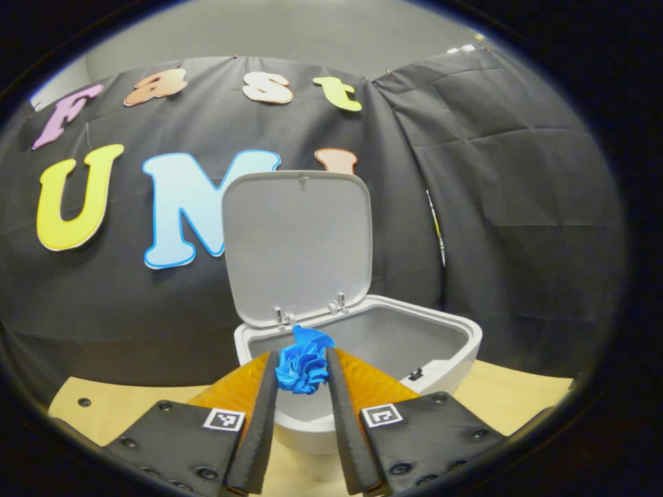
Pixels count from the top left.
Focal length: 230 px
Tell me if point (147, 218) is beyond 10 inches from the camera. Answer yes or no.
Yes

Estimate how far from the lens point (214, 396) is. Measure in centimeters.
6.8 centimeters

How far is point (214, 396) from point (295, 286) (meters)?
0.212 meters

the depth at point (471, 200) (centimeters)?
86.2 centimeters

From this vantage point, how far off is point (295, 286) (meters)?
0.279 meters

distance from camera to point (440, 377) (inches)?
4.8 inches

